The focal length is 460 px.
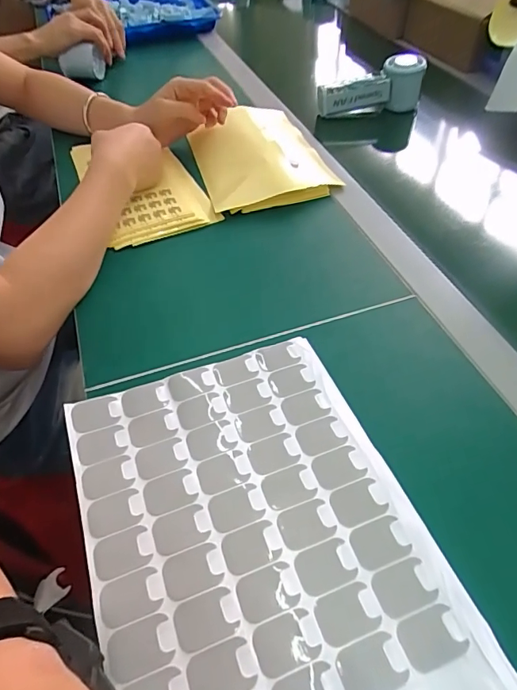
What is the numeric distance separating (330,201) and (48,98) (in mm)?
431

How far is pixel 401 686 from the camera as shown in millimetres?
238

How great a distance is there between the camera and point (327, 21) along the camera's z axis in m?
1.291

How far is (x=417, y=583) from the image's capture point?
27.1 centimetres

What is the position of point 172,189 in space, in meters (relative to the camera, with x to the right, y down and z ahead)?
(-0.101, -0.184, 0.546)

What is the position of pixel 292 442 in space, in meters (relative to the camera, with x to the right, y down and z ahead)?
(0.024, 0.070, 0.332)

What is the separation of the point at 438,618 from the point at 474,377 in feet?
0.645

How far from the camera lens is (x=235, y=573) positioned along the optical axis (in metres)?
0.277

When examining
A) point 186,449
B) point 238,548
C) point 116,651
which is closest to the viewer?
point 116,651

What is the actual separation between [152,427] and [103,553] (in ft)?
0.299

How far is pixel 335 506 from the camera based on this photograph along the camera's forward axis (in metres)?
0.300

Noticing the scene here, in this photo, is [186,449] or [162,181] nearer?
[186,449]

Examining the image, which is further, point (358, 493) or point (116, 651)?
point (358, 493)

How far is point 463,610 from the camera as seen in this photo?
0.260 m

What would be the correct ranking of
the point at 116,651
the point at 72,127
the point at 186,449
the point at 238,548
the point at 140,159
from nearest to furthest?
the point at 116,651 → the point at 238,548 → the point at 186,449 → the point at 140,159 → the point at 72,127

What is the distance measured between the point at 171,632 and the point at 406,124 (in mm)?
723

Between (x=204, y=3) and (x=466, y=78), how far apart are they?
525 mm

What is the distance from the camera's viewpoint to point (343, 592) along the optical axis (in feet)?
0.880

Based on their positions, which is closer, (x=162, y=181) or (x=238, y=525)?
(x=238, y=525)

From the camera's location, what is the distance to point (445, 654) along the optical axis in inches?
9.72

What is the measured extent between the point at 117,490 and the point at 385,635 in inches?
7.30

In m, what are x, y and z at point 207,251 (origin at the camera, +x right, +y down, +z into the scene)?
(-0.058, -0.106, 0.525)

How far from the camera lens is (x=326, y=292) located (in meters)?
0.587
